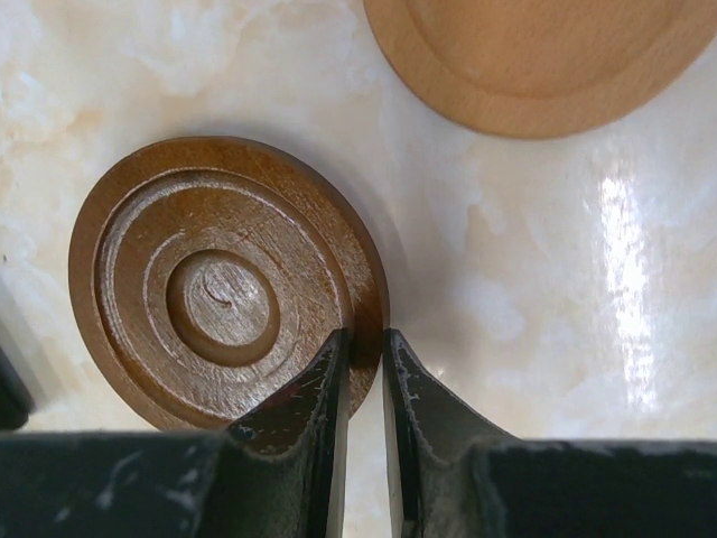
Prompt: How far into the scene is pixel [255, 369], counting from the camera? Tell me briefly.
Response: Pixel [255, 369] has a depth from the camera of 16.3 cm.

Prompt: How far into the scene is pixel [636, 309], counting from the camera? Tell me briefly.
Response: Pixel [636, 309] has a depth from the camera of 13.5 cm.

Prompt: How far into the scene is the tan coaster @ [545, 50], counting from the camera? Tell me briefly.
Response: The tan coaster @ [545, 50] has a depth from the camera of 11.8 cm.

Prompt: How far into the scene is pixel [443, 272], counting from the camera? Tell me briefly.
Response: Pixel [443, 272] has a depth from the camera of 14.6 cm.

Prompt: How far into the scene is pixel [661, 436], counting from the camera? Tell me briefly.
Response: Pixel [661, 436] has a depth from the camera of 14.3 cm.

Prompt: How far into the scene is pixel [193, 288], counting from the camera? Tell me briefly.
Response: Pixel [193, 288] has a depth from the camera of 16.2 cm.

